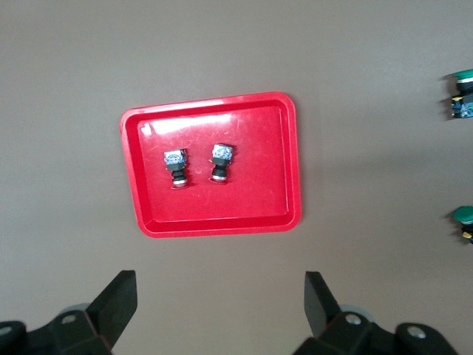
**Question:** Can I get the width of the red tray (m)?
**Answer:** 0.333 m

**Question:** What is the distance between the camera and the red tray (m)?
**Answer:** 0.583 m

